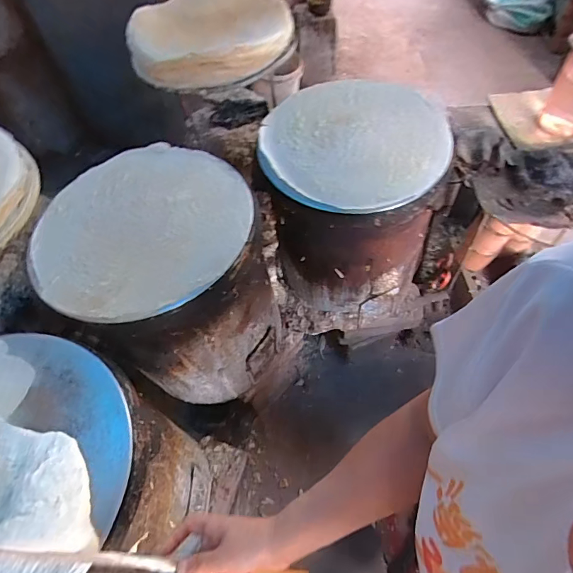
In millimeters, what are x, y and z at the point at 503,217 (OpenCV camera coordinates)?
(439, -139, 820)

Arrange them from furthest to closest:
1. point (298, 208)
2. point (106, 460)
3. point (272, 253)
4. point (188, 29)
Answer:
point (272, 253) > point (188, 29) > point (298, 208) > point (106, 460)

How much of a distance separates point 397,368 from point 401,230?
0.740 m

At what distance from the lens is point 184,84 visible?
3.159ft

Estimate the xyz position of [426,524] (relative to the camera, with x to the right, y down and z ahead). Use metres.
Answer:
(0.106, 0.181, 0.305)

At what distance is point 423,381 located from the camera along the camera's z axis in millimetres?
1410

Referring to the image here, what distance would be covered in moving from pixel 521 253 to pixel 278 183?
2.581 feet

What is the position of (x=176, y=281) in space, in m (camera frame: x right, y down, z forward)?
(-0.166, -0.007, 0.639)

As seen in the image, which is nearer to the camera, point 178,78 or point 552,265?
point 552,265

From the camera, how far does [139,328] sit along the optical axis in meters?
0.632

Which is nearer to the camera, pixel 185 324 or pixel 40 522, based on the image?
pixel 40 522

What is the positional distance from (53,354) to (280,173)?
47.8 centimetres

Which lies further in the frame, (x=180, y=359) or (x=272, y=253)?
(x=272, y=253)

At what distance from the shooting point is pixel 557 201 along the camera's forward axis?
0.813m

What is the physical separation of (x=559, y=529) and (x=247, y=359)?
0.766 metres

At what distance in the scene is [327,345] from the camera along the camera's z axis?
1.430 metres

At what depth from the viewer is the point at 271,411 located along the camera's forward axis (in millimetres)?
1377

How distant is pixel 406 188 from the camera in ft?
2.431

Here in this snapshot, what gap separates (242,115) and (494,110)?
67.0 centimetres

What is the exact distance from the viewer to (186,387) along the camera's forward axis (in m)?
0.933

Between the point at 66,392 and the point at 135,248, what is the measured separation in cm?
23.9

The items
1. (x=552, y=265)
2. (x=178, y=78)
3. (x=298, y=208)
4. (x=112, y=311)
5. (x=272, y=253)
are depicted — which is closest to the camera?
(x=552, y=265)

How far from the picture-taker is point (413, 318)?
118.1 cm
